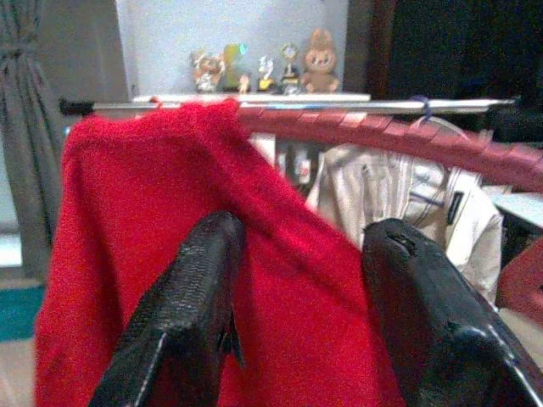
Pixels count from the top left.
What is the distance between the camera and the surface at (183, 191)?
It's roughly 0.10 meters from the lens.
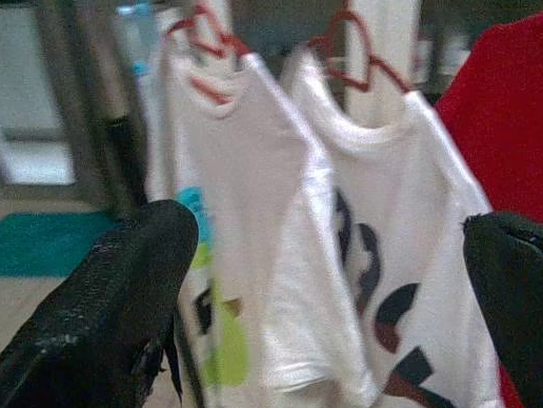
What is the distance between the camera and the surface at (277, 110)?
It's roughly 0.34 meters from the lens.
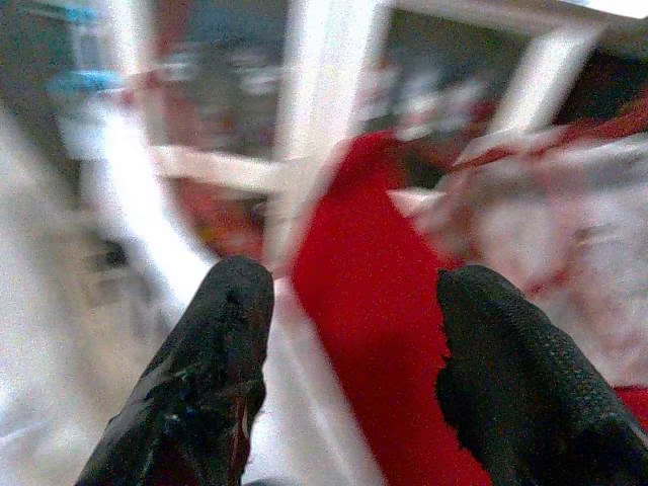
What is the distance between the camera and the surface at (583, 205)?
It's roughly 0.28 meters from the lens.
